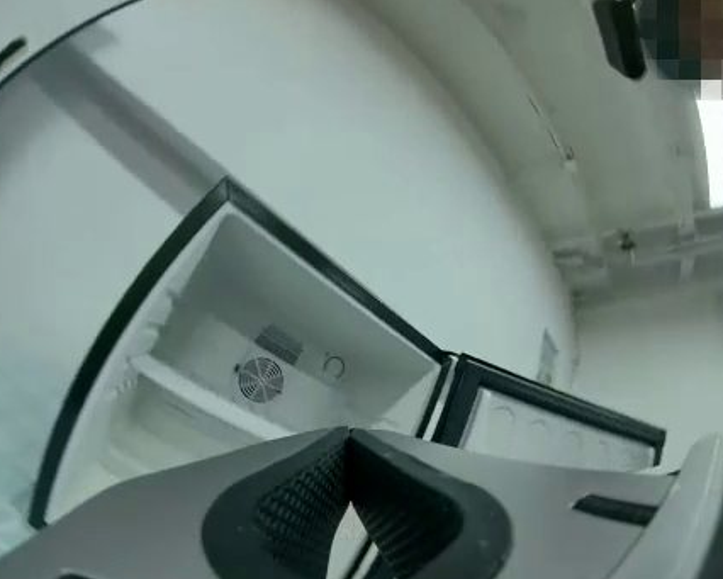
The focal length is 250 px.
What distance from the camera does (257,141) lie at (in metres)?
0.741

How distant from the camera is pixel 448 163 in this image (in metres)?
1.324

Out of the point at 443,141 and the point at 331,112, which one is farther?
the point at 443,141

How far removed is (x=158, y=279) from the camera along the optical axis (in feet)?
0.660

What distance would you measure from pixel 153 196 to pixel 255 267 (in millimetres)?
679

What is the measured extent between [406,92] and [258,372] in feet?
5.047

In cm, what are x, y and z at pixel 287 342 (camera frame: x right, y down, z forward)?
(-13.6, 9.7, 45.6)

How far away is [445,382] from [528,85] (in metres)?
1.772

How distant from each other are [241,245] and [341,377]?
33.2cm

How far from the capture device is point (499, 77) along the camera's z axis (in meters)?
1.175

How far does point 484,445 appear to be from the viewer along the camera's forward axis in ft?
0.926

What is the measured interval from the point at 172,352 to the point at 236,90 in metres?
0.886

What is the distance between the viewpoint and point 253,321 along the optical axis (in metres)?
0.428

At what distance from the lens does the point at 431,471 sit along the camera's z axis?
0.065m

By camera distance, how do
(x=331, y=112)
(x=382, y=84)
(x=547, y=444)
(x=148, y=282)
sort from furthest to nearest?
(x=382, y=84), (x=331, y=112), (x=547, y=444), (x=148, y=282)

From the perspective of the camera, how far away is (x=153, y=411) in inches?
12.42

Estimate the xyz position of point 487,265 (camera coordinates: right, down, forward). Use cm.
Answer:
(73.4, -14.0, 140.4)

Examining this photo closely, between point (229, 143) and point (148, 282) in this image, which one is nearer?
point (148, 282)

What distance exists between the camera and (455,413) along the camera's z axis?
1.004 feet

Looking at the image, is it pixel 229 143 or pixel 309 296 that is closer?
pixel 309 296

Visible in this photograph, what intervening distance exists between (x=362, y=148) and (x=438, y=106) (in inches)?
32.72

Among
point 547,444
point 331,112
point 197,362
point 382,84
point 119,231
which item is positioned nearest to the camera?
point 547,444

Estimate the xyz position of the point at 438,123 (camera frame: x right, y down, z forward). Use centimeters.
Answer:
(45.8, -98.4, 133.7)
